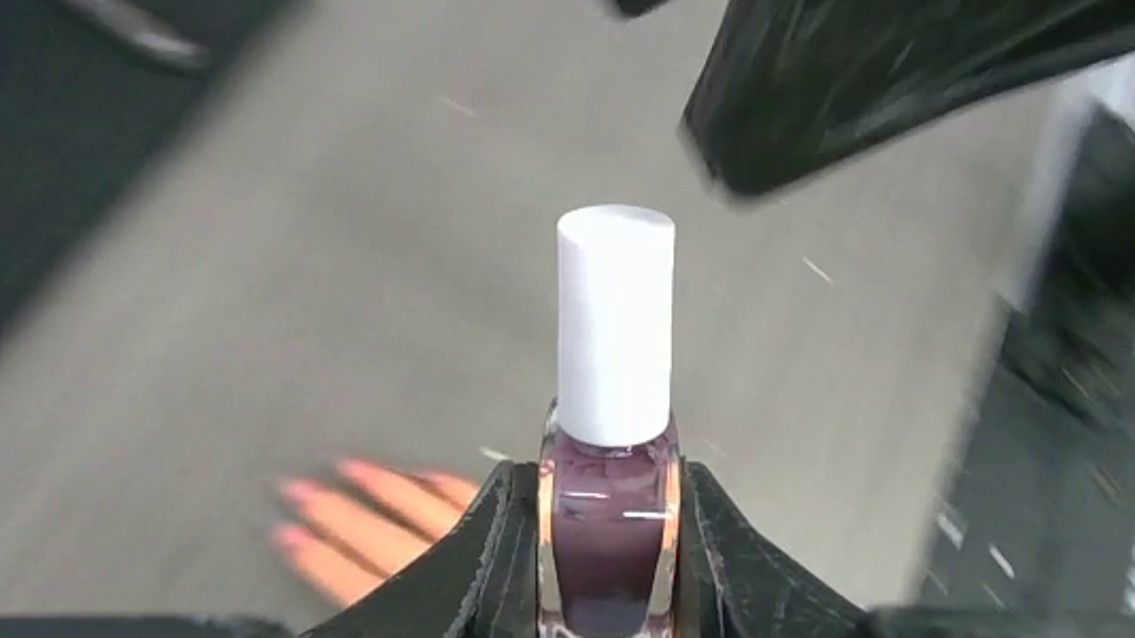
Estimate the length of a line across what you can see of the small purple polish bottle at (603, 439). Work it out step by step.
Physical size ≈ 1.9 cm
Opposite edges: (545, 439), (676, 439)
Apparent size = 676 - 545 = 131 px
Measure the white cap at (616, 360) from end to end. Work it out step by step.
Physical size ≈ 3.2 cm
Opposite edges: (616, 207), (616, 445)
Apparent size = 445 - 207 = 238 px
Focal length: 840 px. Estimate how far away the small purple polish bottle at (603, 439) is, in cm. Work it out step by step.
Distance = focal length · physical size / apparent size = 840 · 1.9 / 131 = 12.2 cm
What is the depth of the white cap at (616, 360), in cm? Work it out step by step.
Distance = focal length · physical size / apparent size = 840 · 3.2 / 238 = 11.3 cm
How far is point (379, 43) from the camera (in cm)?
40.4
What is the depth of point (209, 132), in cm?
36.7
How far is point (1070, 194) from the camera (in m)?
0.470
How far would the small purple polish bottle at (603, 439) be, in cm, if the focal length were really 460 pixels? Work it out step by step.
Distance = focal length · physical size / apparent size = 460 · 1.9 / 131 = 6.7 cm
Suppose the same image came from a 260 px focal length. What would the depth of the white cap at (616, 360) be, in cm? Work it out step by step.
Distance = focal length · physical size / apparent size = 260 · 3.2 / 238 = 3.5 cm
